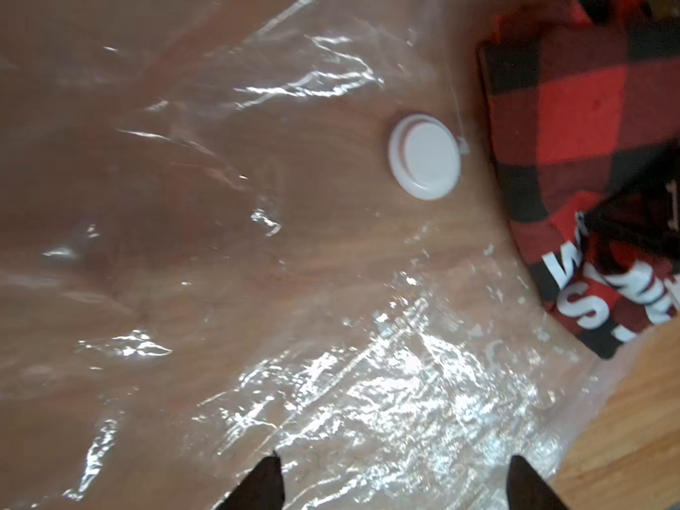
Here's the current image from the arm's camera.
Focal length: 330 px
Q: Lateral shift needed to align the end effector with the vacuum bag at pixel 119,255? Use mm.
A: Best guess: 151 millimetres to the left.
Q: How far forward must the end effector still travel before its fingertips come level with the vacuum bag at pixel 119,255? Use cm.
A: 11.0 centimetres in the pointing direction.
